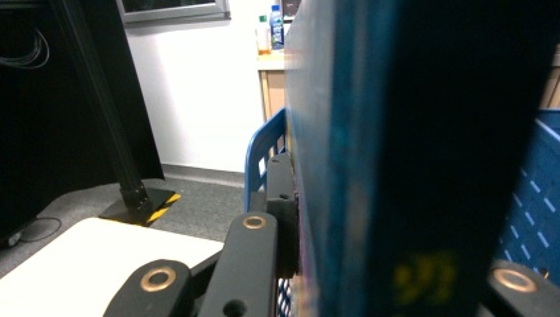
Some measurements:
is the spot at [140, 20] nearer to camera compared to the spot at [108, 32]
no

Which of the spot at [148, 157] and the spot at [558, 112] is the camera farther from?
the spot at [148, 157]

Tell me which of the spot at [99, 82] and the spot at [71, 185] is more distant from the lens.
the spot at [71, 185]

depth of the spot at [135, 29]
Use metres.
~1.49 m

